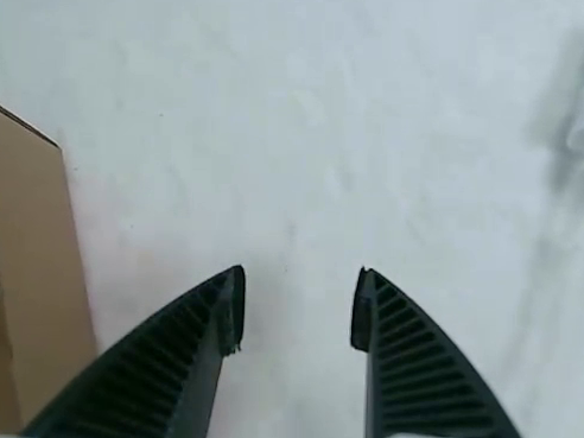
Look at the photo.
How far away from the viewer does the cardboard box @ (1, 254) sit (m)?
0.14 m

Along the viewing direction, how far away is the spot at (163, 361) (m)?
0.10 m

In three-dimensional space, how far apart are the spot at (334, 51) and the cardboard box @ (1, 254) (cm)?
13 cm

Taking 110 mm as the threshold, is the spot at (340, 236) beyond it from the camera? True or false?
true

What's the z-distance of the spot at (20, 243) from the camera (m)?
0.15 m

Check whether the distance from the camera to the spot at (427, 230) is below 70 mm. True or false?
false

